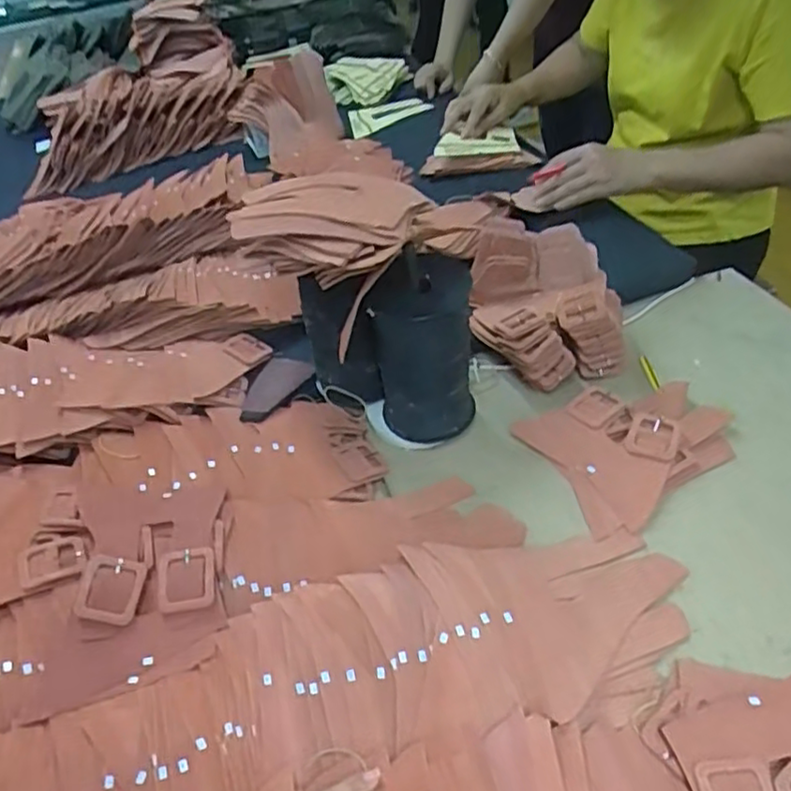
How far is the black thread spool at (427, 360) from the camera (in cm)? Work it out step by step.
Endpoints: (412, 248), (418, 448)
Real size ≈ 19.9 cm
Apparent size = sqrt((418 - 412)^2 + (448 - 248)^2) = 200 px
Focal length ≈ 680 px
Distance from the camera = focal length * real size / apparent size = 680 * 19.9 / 200 = 67.7 cm
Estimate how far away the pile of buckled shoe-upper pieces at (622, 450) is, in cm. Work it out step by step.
Endpoints: (589, 529), (731, 414)
Real size ≈ 18.0 cm
Apparent size = sqrt((731 - 589)^2 + (529 - 414)^2) = 183 px
Distance from the camera = focal length * real size / apparent size = 680 * 18.0 / 183 = 66.9 cm
